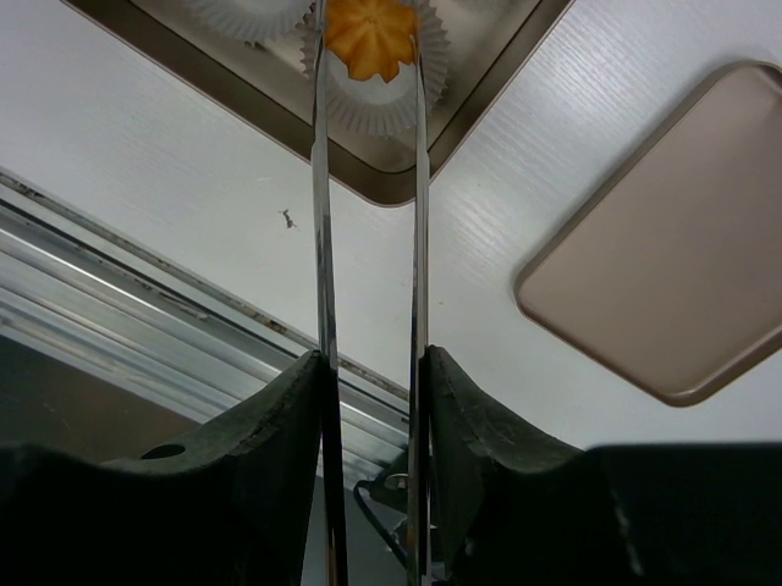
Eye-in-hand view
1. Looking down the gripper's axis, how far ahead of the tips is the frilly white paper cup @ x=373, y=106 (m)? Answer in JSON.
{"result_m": 0.158}
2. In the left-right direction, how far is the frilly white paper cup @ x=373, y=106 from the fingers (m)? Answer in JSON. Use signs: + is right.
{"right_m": -0.005}
